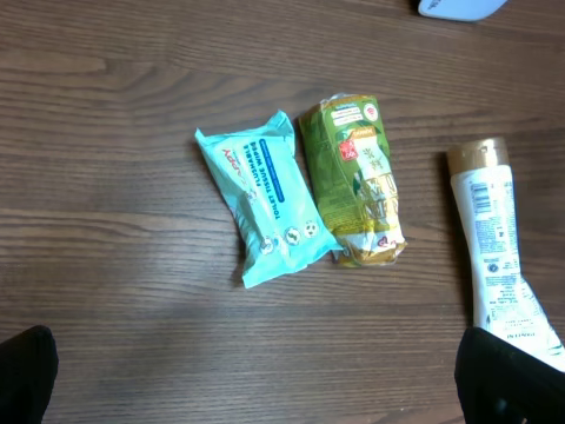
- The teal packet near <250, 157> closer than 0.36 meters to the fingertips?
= yep
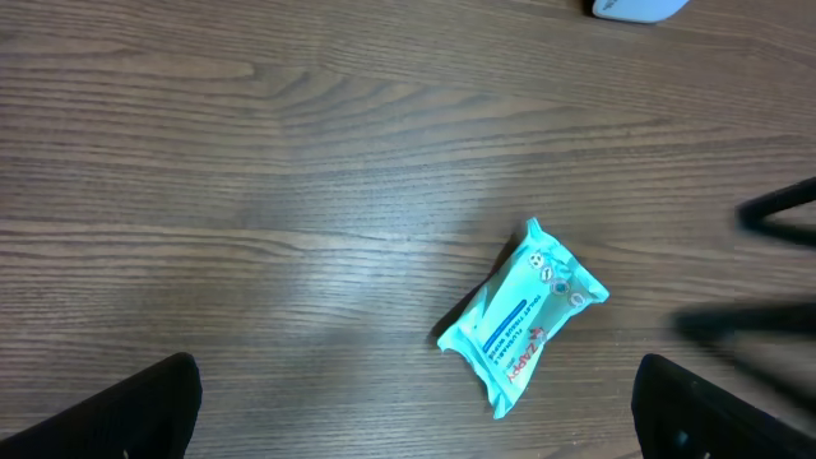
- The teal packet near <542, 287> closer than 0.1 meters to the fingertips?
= nope
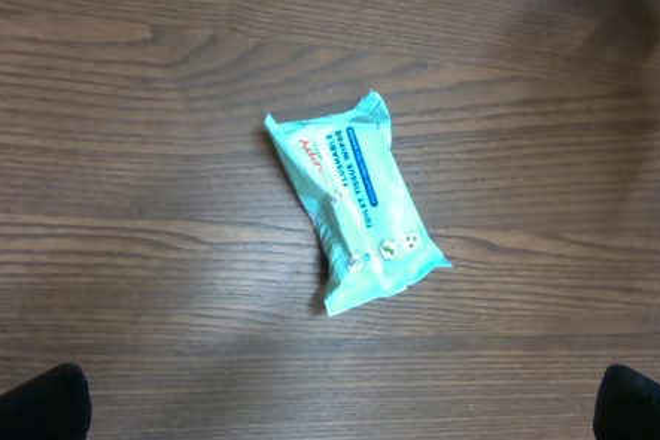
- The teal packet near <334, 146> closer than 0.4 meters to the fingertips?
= yep
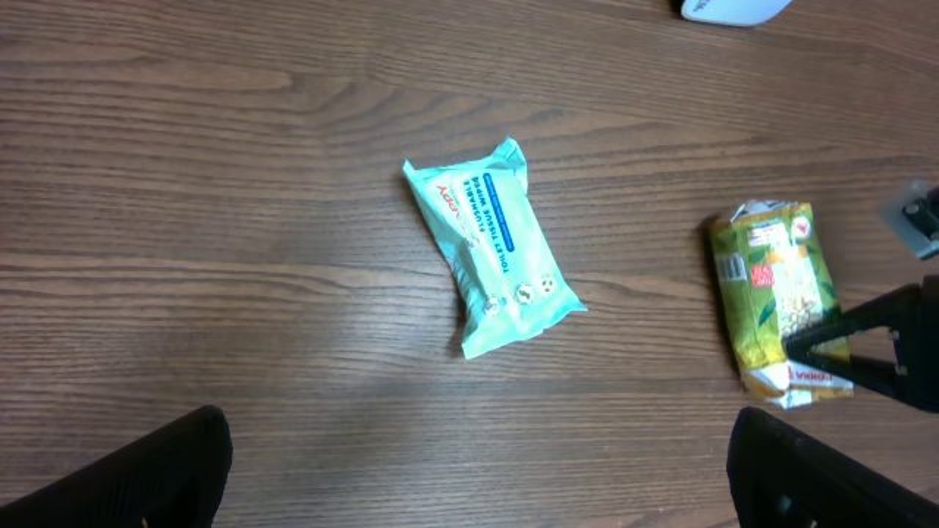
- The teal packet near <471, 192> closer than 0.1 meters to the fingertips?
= nope
